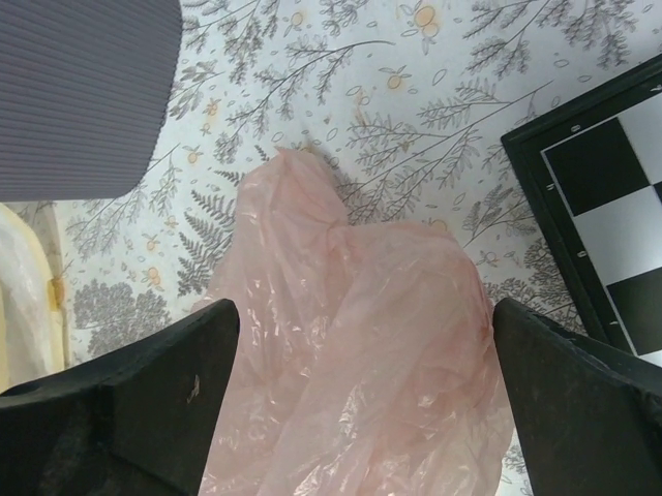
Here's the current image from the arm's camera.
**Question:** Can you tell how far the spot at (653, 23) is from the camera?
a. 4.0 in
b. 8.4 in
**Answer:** b

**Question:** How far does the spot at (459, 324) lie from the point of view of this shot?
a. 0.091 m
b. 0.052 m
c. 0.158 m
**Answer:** c

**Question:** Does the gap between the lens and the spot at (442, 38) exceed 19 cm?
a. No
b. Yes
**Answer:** b

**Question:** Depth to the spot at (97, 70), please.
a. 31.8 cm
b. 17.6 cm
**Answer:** a

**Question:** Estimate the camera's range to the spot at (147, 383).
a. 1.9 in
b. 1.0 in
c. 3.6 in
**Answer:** c

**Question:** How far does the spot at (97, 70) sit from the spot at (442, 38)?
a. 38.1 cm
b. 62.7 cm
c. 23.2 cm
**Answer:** c

